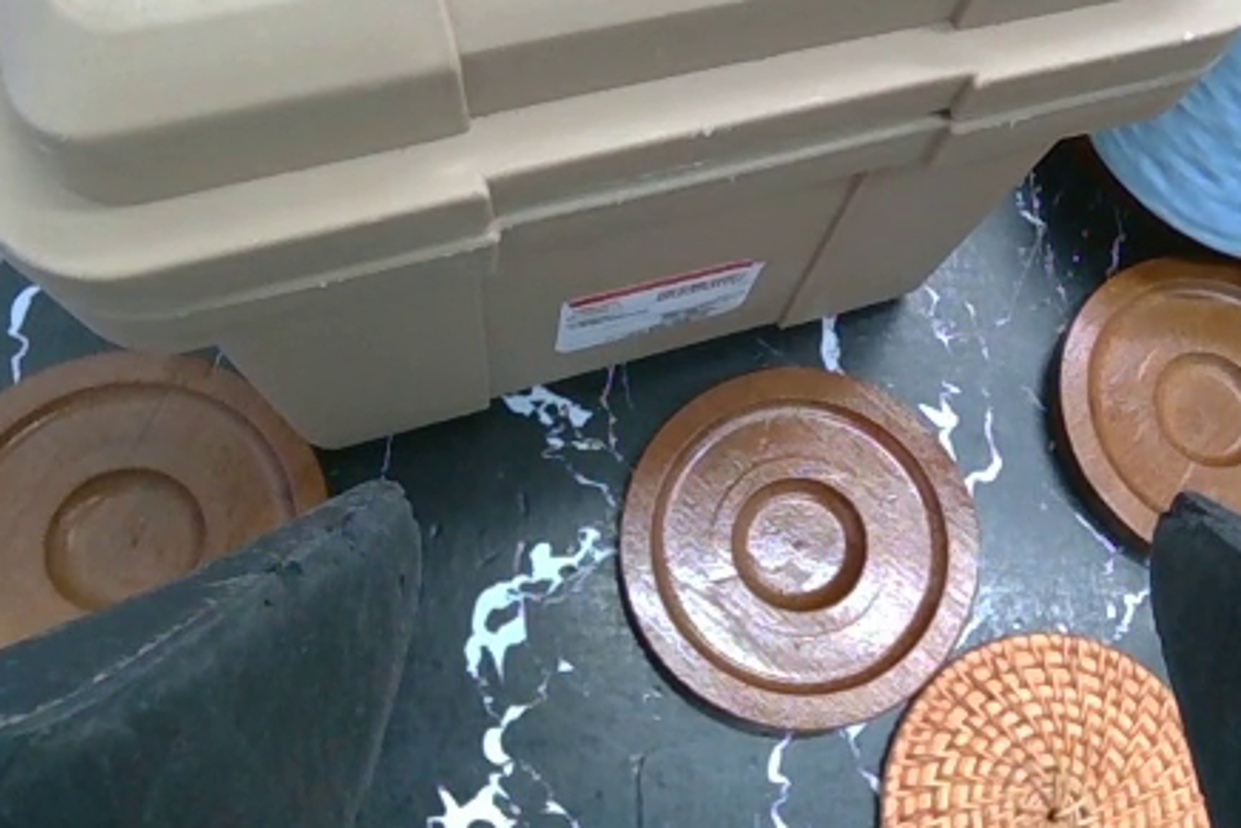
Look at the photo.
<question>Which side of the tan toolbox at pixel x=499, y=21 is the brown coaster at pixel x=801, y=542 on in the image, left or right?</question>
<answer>right</answer>
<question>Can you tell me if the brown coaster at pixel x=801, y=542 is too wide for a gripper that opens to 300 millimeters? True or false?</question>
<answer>false</answer>
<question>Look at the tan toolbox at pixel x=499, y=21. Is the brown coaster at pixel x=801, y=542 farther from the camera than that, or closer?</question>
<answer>farther</answer>
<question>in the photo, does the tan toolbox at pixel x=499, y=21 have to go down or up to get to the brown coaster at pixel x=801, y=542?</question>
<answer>down</answer>
